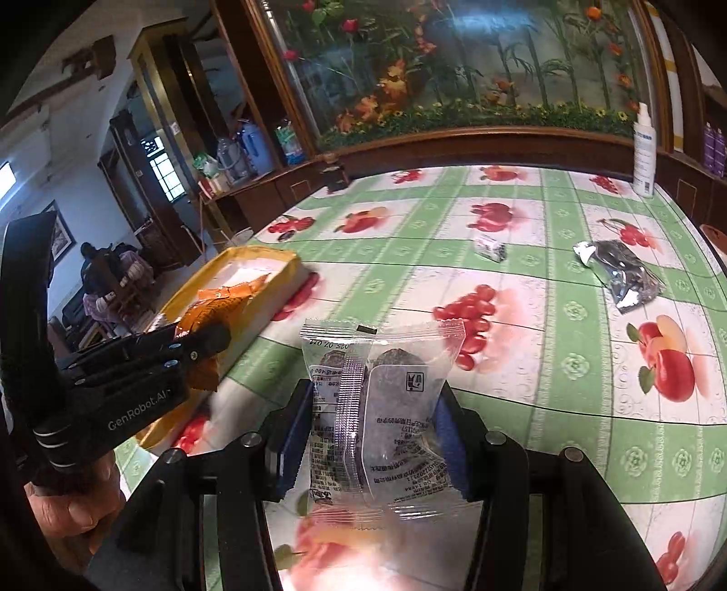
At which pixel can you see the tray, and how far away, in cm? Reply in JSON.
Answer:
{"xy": [272, 256], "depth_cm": 37.1}

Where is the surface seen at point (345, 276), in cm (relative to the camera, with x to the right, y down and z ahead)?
(-3.0, -4.3, 32.8)

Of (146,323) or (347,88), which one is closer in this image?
(347,88)

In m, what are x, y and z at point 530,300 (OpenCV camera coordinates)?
(0.140, -0.012, 0.218)

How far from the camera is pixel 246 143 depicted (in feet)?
4.487

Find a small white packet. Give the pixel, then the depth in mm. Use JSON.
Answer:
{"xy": [490, 247], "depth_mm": 259}

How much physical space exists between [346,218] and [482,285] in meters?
0.292

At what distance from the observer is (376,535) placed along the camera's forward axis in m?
0.125

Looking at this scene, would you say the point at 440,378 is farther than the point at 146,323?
No

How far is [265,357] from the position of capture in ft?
0.878

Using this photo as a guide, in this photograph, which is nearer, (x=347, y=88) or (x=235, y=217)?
(x=347, y=88)

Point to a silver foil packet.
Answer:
[623, 272]

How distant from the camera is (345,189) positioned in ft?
1.977

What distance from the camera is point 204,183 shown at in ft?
5.420

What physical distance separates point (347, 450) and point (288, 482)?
0.033 meters

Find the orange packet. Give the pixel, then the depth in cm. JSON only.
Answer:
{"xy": [213, 313], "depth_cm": 16.5}

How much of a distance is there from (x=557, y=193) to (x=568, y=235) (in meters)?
0.133

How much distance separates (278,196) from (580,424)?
1.620 metres

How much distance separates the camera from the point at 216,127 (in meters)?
1.614

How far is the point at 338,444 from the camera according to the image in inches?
3.82

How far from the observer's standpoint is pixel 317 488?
0.093 m
